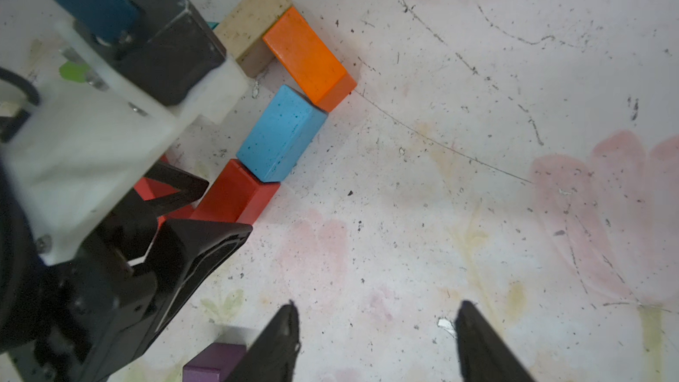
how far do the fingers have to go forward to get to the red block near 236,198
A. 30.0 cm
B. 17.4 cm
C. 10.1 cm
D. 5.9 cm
C
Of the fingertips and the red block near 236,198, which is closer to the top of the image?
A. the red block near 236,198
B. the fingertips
A
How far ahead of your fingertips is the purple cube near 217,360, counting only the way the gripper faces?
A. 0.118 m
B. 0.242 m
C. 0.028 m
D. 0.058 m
D
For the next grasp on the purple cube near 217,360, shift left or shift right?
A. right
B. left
B
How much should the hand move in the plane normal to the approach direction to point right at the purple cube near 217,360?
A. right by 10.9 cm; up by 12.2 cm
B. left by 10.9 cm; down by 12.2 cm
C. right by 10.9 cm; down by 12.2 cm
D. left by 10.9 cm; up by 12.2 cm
B
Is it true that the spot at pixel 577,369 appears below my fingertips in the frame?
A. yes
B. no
A
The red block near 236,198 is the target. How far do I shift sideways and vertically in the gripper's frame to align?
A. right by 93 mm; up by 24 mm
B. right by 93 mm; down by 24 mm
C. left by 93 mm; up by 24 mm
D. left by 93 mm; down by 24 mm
D
